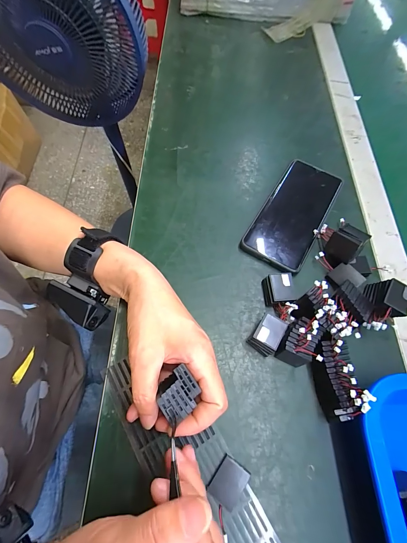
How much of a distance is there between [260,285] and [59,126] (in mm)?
1511

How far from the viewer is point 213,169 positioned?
36.7cm

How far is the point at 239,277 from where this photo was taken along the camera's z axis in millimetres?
304

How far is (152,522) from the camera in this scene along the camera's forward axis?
0.140m

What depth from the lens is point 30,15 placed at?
0.404 m

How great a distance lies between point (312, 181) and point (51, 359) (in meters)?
0.424

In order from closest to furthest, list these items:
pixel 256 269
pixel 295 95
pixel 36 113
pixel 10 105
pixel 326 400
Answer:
1. pixel 326 400
2. pixel 256 269
3. pixel 295 95
4. pixel 10 105
5. pixel 36 113

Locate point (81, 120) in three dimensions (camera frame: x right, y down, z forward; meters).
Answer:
(-0.267, -0.329, 0.571)

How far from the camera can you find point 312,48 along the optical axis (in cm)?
49.3

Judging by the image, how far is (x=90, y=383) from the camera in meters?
0.427

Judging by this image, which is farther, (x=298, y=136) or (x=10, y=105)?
(x=10, y=105)

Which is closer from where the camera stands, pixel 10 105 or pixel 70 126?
pixel 10 105

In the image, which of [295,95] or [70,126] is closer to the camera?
[295,95]

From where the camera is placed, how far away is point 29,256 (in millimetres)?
282

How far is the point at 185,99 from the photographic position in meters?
0.431

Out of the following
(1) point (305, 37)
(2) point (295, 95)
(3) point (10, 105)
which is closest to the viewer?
(2) point (295, 95)

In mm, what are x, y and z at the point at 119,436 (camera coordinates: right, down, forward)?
(-75, 149, 235)

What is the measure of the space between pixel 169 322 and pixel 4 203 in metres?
0.223

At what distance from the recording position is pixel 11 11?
0.402 meters

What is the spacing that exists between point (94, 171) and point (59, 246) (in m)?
1.137

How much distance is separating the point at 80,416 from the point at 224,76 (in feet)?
1.973

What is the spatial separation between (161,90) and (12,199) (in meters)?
0.302

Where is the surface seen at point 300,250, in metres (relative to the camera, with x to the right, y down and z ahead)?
(0.115, -0.025, 0.311)
